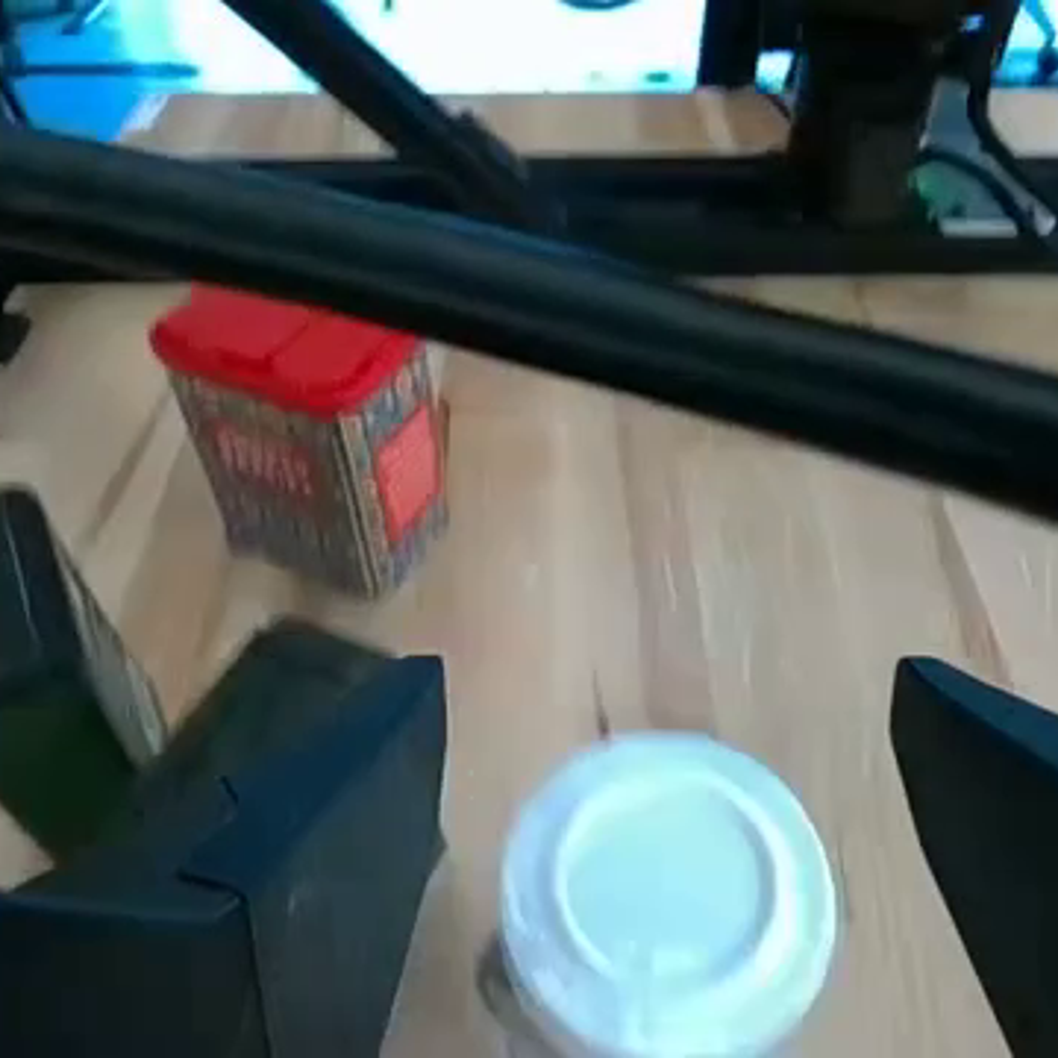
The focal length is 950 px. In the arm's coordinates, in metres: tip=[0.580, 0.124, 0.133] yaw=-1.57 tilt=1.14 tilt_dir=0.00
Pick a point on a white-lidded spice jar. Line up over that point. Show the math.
White-lidded spice jar: pixel (671, 865)
Going straight down, the gripper lands at: (662, 801)
Error right in the picture ≈ 0.001 m
Error up in the picture ≈ -0.008 m
Picture right, in the arm's axes = (cos(yaw), sin(yaw)) = (cos(-1.57), sin(-1.57)) = (0.001, -1.000)
Picture up, in the arm's axes = (-sin(yaw), cos(yaw)) = (1.000, 0.001)
Move = error right × picture right + error up × picture up = 0.001 × (0.001, -1.000) + (-0.008) × (1.000, 0.001) = (-0.008, -0.001) m
Target = tip + move = (0.580, 0.124) + (-0.008, -0.001) = (0.572, 0.123) m
Distance to move = √((-0.008)² + (-0.001)²) = 0.008 m
Lined up already (within 0.02 m)? 0.008 < 0.02, so yes
